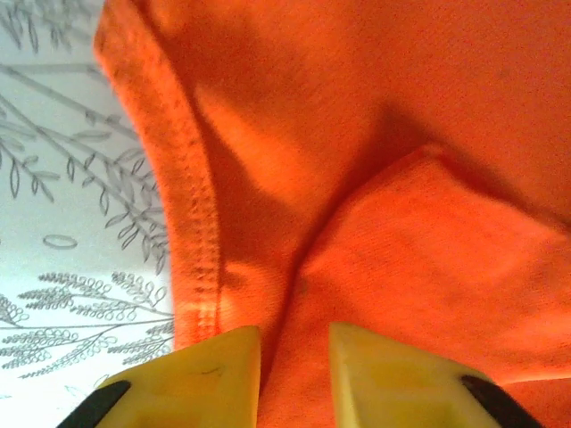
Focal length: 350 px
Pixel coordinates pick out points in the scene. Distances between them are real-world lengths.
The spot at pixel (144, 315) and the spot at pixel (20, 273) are 4 cm apart.
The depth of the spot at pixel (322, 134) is 11 cm.
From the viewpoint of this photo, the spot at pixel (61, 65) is 8 cm away.
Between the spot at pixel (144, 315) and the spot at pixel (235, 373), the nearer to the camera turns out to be the spot at pixel (235, 373).
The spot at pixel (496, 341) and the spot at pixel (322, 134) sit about 13 cm from each other.
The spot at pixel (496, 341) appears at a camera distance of 16 cm.
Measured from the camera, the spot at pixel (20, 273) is 10 cm away.
